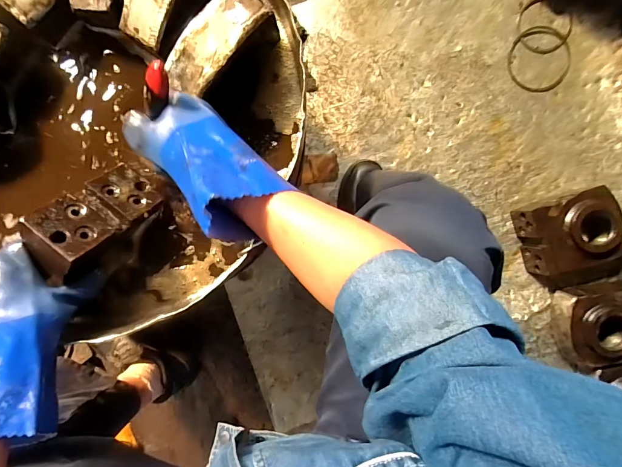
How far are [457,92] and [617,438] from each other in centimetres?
75.2

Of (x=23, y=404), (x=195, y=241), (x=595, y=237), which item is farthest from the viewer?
(x=595, y=237)

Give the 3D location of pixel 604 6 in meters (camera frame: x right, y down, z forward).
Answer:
(0.625, -0.487, 0.805)

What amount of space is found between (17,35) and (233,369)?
2.185 ft

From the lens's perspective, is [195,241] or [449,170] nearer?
[195,241]

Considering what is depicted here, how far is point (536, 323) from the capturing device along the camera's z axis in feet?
2.464

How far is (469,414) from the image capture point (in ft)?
0.549

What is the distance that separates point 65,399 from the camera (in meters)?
0.466

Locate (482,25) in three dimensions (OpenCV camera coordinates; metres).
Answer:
(0.364, -0.446, 0.790)

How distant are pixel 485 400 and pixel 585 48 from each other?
92.0 cm

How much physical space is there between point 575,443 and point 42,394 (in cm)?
40.4

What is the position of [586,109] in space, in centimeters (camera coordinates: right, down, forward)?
(57.1, -25.9, 78.0)

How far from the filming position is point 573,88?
79.0 centimetres

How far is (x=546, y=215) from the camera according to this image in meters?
0.704

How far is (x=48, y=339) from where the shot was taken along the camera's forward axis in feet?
1.144

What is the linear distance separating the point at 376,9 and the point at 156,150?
658 mm

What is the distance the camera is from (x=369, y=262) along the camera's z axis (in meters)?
0.256

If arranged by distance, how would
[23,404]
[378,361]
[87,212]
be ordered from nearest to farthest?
1. [378,361]
2. [23,404]
3. [87,212]

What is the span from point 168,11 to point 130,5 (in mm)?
46

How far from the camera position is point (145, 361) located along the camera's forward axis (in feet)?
2.153

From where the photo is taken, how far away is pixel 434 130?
2.556 ft

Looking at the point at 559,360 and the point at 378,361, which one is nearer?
the point at 378,361

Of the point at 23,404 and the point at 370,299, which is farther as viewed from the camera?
the point at 23,404
